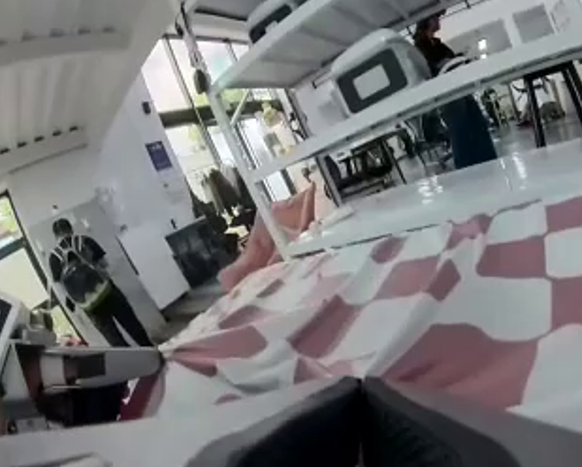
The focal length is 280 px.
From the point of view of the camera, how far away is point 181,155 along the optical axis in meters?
4.928

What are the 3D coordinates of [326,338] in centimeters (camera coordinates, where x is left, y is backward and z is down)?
(-3.4, -28.0, 10.7)

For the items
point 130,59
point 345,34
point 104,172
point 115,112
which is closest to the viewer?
point 345,34

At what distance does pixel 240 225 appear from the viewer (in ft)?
16.901

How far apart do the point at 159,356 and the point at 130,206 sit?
4373 mm

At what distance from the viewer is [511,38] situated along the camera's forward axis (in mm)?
4269

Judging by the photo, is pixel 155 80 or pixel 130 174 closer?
pixel 130 174

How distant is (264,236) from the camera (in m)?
2.222

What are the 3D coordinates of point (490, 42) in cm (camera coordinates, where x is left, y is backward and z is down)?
(-412.6, -456.5, -434.2)

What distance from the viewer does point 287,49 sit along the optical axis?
109.9cm

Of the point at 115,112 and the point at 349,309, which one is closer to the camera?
the point at 349,309

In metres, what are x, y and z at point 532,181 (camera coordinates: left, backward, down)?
(-0.761, -0.698, -0.177)

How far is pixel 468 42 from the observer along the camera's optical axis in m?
4.863

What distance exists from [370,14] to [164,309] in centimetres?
405.3

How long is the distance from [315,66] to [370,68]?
2.259 feet

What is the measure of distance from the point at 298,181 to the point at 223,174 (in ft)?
7.809

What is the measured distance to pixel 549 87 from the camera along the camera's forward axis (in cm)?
372.3

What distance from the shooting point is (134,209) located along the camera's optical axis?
403.8 cm

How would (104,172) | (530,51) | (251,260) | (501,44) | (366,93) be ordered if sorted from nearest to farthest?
(530,51)
(366,93)
(251,260)
(104,172)
(501,44)

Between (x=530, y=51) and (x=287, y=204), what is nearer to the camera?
(x=530, y=51)

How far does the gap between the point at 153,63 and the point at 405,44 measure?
5.647 m

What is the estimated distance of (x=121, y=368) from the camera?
0.220 meters

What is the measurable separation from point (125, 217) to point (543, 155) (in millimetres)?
4527
